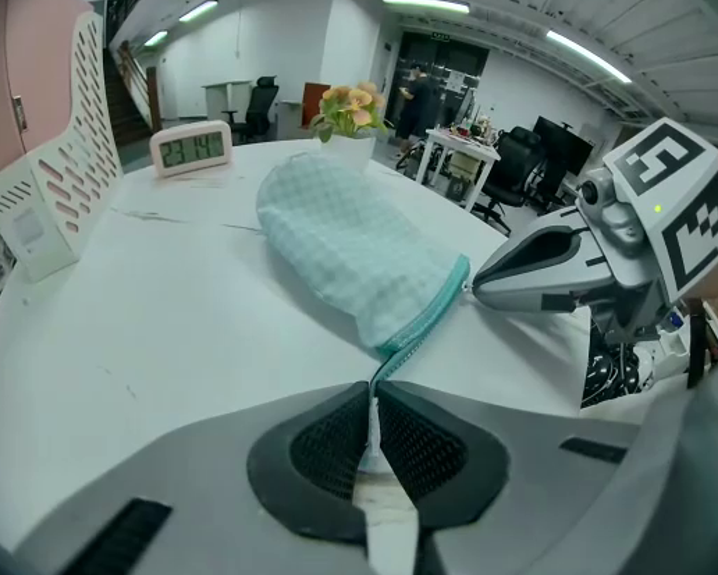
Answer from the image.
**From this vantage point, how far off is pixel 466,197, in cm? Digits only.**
227.7

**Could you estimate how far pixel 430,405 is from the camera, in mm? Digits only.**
77

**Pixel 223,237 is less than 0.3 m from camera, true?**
yep

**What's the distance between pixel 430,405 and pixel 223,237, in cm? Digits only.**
21.5

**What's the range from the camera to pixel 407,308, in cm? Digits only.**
14.1

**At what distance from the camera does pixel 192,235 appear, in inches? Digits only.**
7.0

